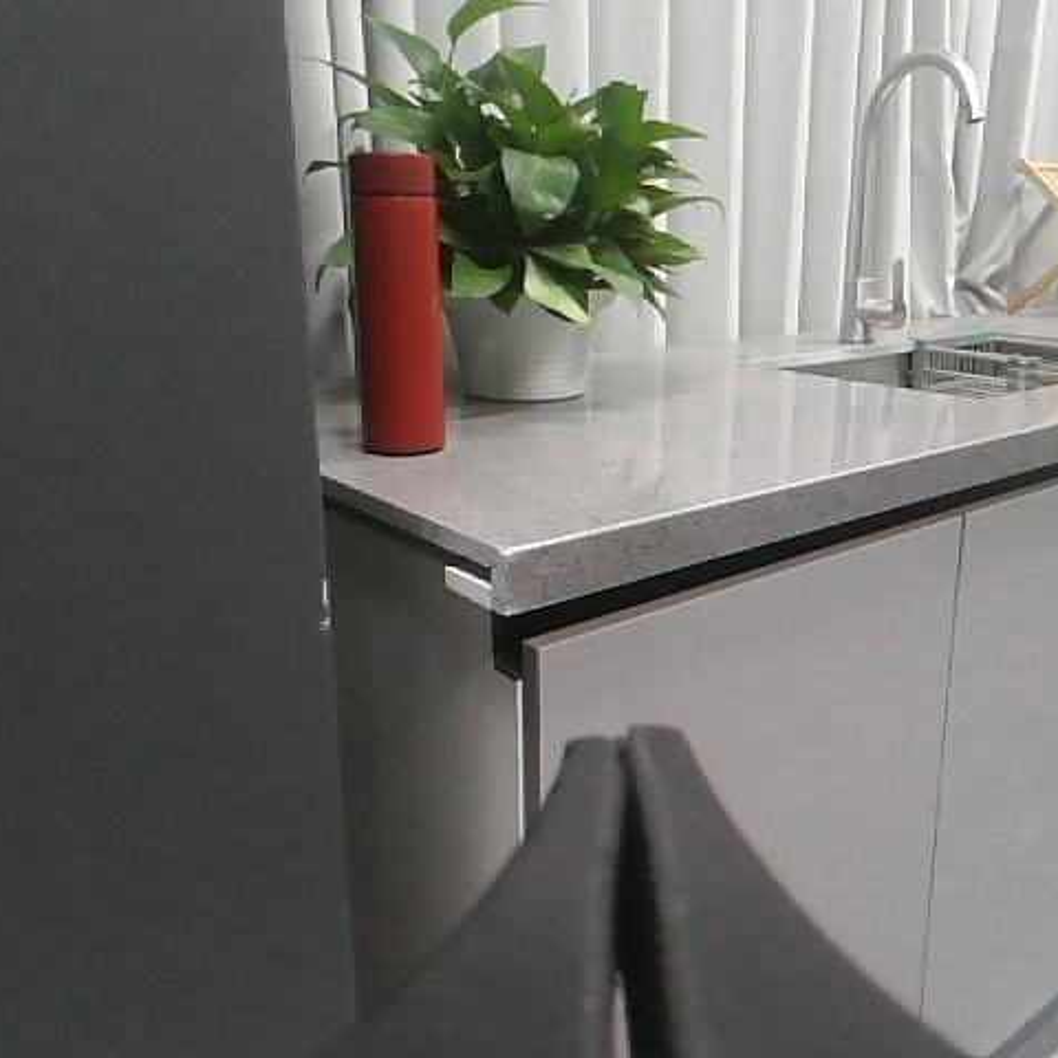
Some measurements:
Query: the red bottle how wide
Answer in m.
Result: Roughly 0.068 m.
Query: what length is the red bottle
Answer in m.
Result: Around 0.248 m, longest side.
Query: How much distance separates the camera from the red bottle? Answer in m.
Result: 0.869 m.
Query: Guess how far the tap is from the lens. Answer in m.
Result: Depth: 1.719 m.
